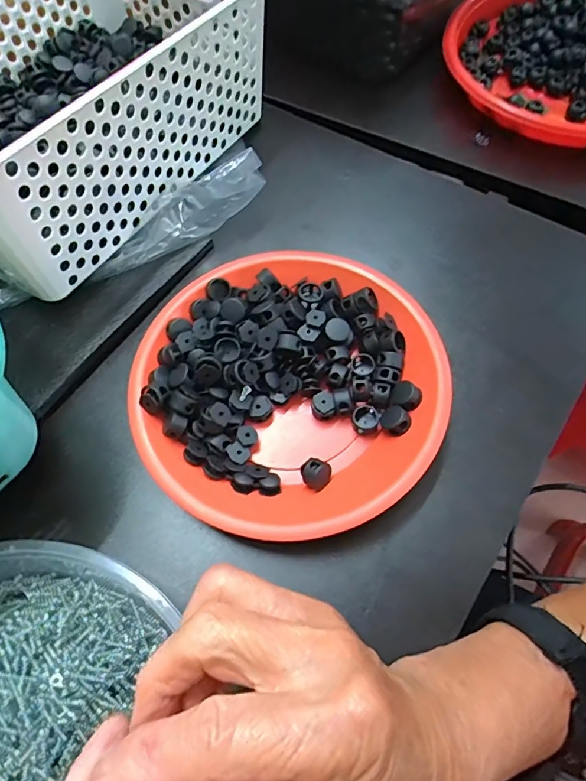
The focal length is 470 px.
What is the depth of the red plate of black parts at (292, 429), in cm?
30.2
